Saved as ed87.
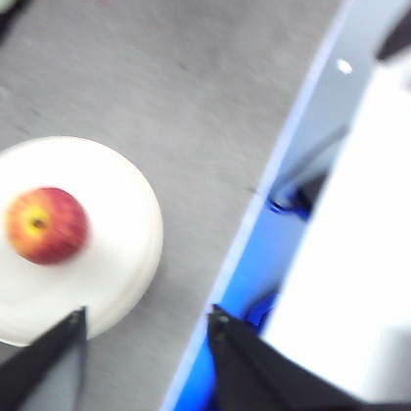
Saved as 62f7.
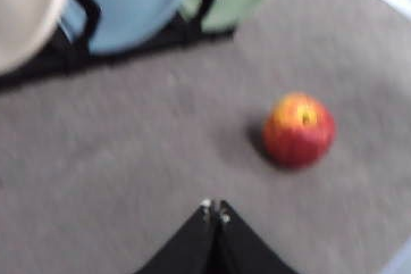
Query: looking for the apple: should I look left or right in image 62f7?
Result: right
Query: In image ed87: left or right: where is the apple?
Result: left
